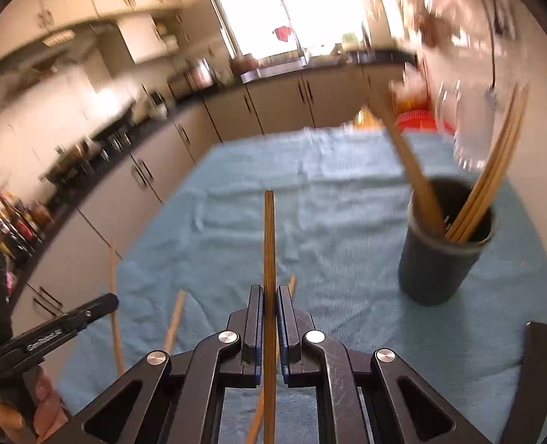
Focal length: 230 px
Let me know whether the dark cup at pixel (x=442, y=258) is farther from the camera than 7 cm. Yep.
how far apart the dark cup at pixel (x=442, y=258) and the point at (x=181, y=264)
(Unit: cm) 31.3 cm.
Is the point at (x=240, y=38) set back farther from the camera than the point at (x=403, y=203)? Yep.
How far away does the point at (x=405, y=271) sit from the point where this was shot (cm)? 18.8 cm.
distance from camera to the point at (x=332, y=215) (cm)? 30.1 cm.
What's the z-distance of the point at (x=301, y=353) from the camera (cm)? 7.0 cm.
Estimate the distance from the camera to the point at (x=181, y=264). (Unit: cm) 30.9 cm.
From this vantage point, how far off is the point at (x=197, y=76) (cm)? 130.5 cm.
